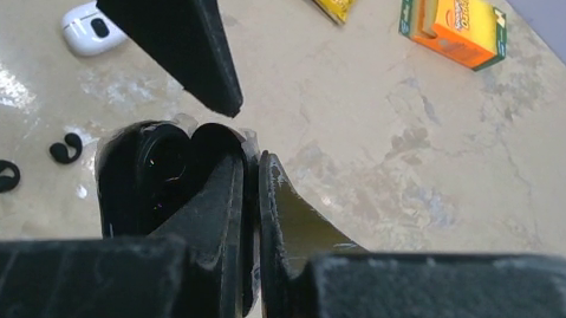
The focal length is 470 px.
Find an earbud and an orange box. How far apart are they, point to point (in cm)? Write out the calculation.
Earbud: pixel (59, 153), depth ≈ 38.2 cm
Orange box: pixel (442, 17), depth ≈ 55.3 cm
Difference across the image ≈ 41.1 cm
Depth difference = 55.3 - 38.2 = 17.1 cm
Distance = √(difference across the image² + depth difference²) = √(41.1² + 17.1²) = 44.5 cm
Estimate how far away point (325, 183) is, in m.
0.483
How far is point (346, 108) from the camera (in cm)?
51.9
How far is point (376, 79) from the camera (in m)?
0.548
